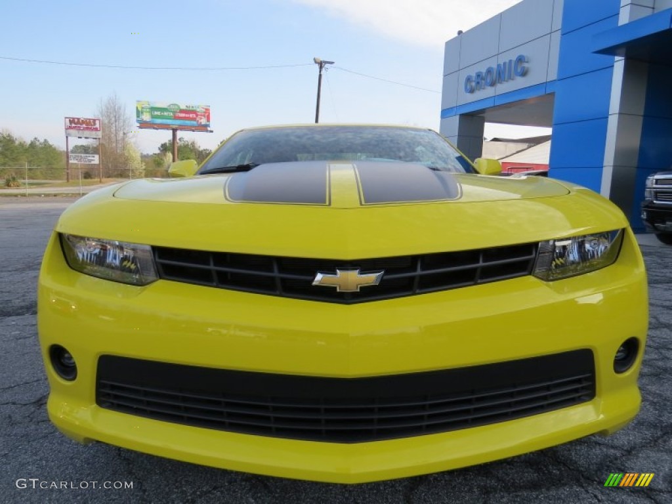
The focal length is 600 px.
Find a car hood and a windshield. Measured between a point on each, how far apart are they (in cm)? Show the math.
Car hood: at (338, 215), depth ≈ 183.3 cm
Windshield: at (337, 147), depth ≈ 307.9 cm
Difference across the image ≈ 41.9 cm
Depth difference = 307.9 − 183.3 = 124.6 cm
Straight-line distance = √(difference across the image² + depth difference²) = √(41.9² + 124.6²) = 131.5 cm
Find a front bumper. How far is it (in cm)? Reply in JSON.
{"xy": [344, 353], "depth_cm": 165.6}
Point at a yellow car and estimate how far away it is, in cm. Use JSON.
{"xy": [343, 308], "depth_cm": 171.4}
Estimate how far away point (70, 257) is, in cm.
198.6
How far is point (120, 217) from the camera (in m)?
1.938
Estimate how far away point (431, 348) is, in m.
1.686
